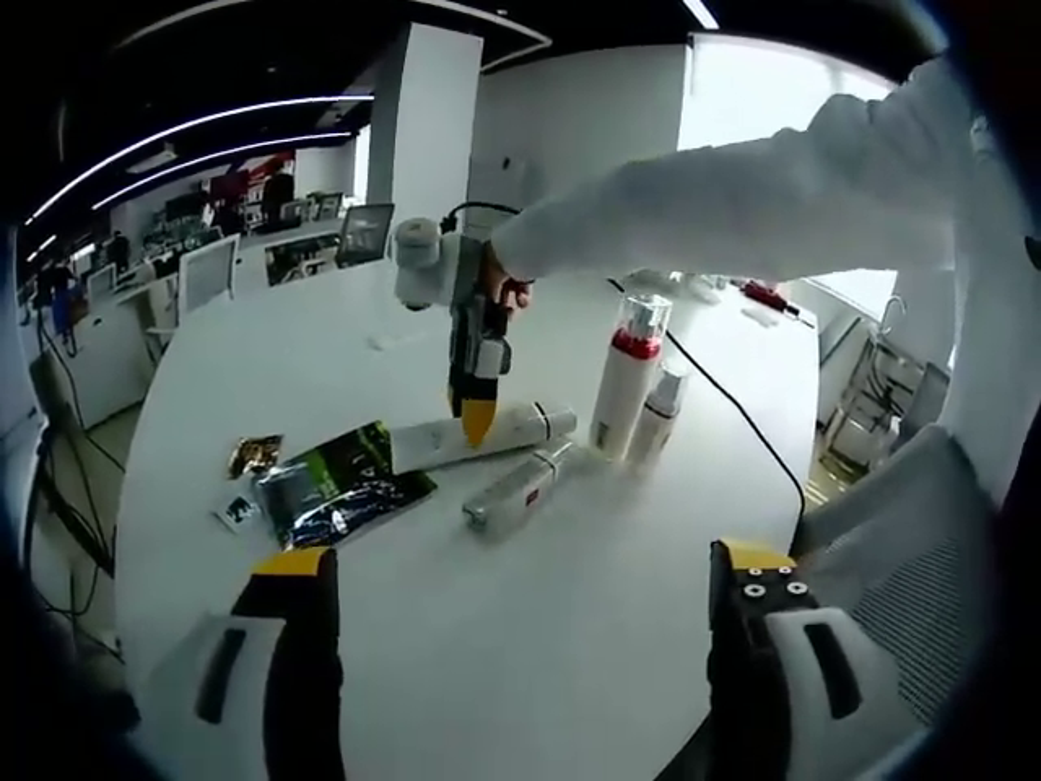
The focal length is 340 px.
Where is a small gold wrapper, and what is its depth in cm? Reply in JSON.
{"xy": [254, 454], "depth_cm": 27.8}
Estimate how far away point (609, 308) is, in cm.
75.0
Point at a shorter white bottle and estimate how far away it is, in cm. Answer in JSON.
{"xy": [662, 402], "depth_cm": 27.3}
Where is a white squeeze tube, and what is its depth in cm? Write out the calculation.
Pixel: (630, 366)
Edges: (603, 370), (650, 382)
Span in pixels = sqrt((650 - 603)^2 + (382 - 370)^2) = 49 px
Real span: about 4.4 cm
Depth = focal length * real span / span in pixels = 340 * 4.4 / 49 = 30.5 cm
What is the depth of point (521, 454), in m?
0.34
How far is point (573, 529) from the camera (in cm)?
26.6
